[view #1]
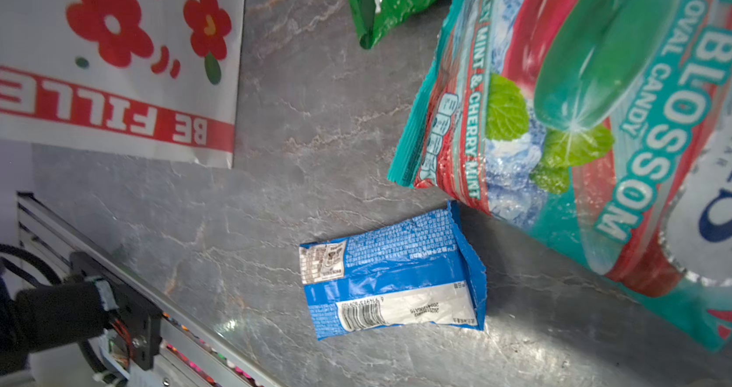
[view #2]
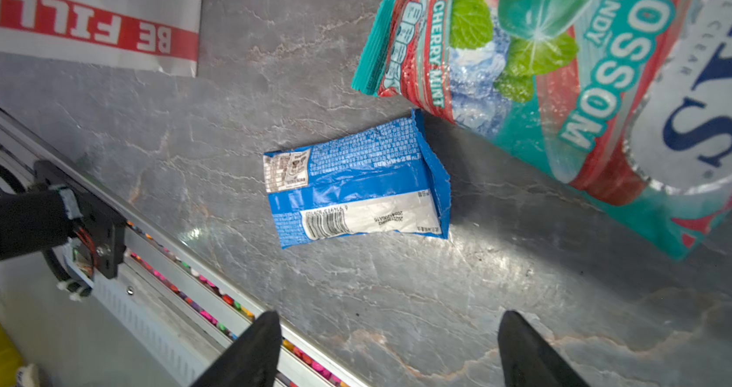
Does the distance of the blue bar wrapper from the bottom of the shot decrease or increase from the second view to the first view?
decrease

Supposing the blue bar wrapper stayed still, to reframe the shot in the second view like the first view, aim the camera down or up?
up

